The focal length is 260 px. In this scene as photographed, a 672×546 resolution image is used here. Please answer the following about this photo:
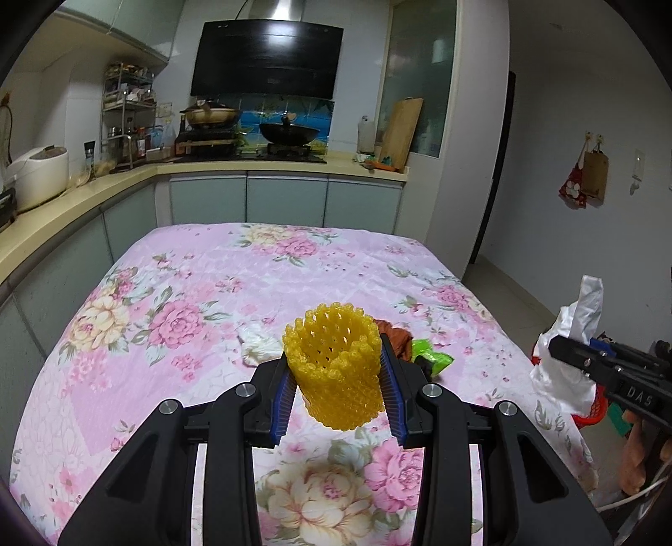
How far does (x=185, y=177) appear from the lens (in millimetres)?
928

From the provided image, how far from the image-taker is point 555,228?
1473mm

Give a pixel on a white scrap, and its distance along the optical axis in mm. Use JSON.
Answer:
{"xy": [258, 345], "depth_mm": 245}

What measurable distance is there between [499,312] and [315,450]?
1916mm

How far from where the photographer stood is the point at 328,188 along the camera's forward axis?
112.4 centimetres

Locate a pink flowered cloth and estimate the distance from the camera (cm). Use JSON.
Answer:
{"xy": [210, 294], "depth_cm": 32.9}

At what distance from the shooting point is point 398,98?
1.190 metres

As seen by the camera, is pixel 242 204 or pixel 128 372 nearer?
pixel 128 372

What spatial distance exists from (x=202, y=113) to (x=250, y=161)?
0.387 meters

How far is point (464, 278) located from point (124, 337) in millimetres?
2267

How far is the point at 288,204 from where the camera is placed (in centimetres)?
111.9

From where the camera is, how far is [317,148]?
1.495 meters

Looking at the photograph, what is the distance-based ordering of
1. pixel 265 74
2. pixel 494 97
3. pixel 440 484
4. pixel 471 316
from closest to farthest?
pixel 440 484
pixel 471 316
pixel 494 97
pixel 265 74

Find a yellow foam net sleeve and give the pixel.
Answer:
[336, 370]

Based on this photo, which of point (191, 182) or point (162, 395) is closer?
point (162, 395)

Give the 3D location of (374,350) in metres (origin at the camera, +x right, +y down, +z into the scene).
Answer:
(0.015, 0.028, 0.096)

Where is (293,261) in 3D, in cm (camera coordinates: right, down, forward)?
(-7.2, -2.9, 43.7)

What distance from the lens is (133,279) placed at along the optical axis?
31.5 centimetres

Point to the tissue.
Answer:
(561,383)

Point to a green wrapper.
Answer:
[433, 357]

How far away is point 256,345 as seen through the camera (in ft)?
0.799

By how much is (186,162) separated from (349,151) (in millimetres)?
1039
